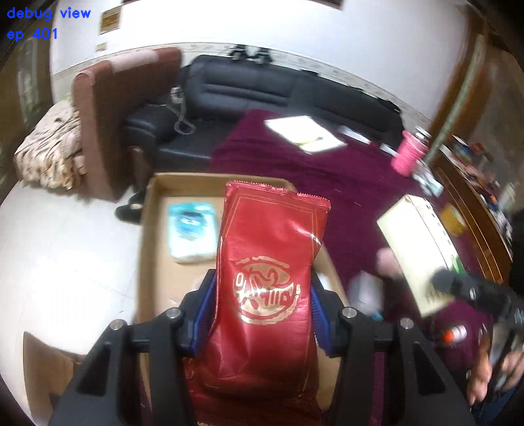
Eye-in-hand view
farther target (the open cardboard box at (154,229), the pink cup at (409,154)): pink cup
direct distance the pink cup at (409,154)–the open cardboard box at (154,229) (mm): 723
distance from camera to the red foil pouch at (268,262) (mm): 101
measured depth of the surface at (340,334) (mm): 65
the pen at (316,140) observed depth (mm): 531
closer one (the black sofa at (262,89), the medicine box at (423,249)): medicine box
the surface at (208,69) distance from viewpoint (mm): 1112
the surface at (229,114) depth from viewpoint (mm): 1250
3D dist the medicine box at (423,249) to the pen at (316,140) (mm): 490
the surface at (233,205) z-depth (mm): 116
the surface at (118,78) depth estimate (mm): 664
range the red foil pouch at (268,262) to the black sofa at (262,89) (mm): 1447
